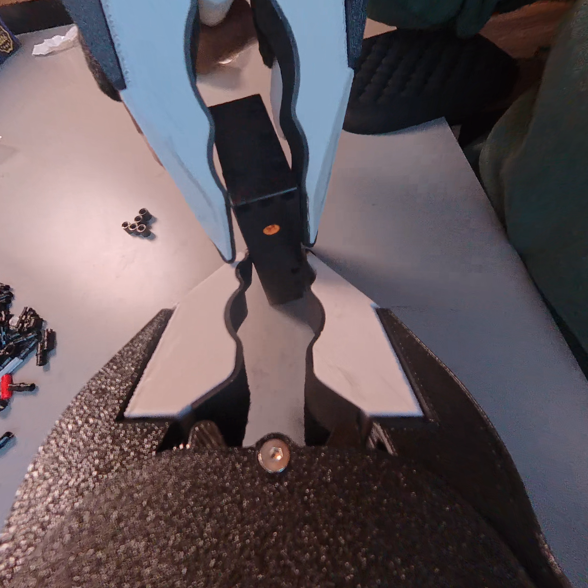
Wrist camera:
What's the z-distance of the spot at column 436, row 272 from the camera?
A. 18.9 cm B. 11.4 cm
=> A. 18.9 cm
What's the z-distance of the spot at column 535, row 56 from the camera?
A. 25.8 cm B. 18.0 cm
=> A. 25.8 cm
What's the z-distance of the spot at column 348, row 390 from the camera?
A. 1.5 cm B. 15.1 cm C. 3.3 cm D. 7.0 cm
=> D. 7.0 cm
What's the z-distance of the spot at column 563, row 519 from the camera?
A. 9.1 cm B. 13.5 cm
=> B. 13.5 cm
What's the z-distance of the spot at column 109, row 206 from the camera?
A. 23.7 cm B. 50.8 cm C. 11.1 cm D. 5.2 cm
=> A. 23.7 cm
